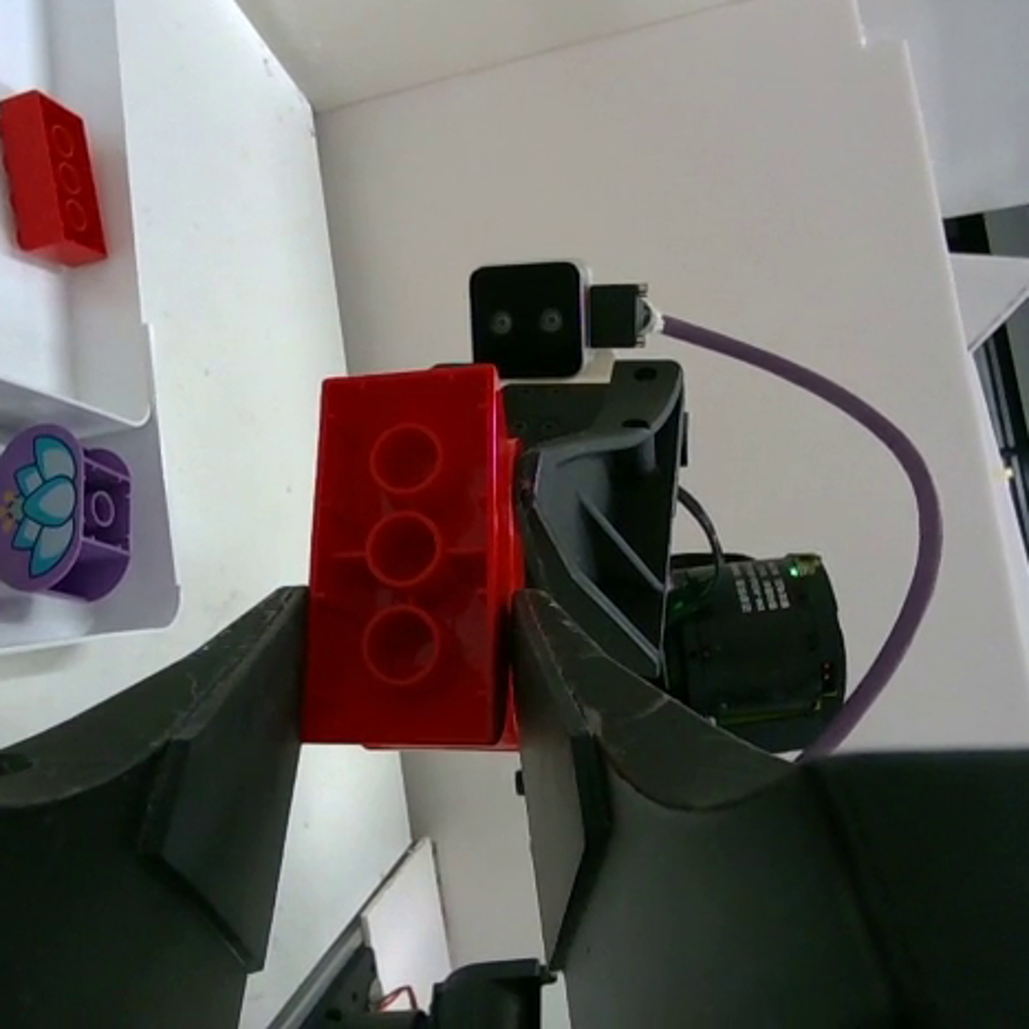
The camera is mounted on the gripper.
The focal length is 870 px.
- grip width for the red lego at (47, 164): 3.7 centimetres
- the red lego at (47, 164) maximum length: 6.8 centimetres
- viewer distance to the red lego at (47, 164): 34.7 centimetres
